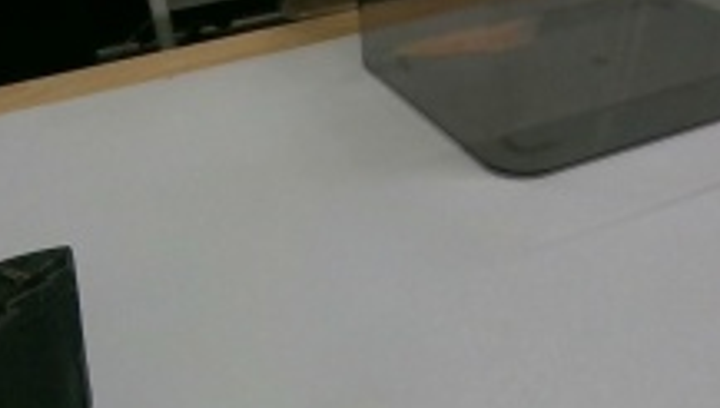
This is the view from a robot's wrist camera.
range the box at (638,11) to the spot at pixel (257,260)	0.177 m
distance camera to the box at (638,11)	0.285 m
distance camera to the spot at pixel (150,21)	1.713 m
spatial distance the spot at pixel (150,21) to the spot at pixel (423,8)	1.513 m
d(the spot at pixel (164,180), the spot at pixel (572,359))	0.199 m
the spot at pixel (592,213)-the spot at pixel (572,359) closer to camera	the spot at pixel (572,359)
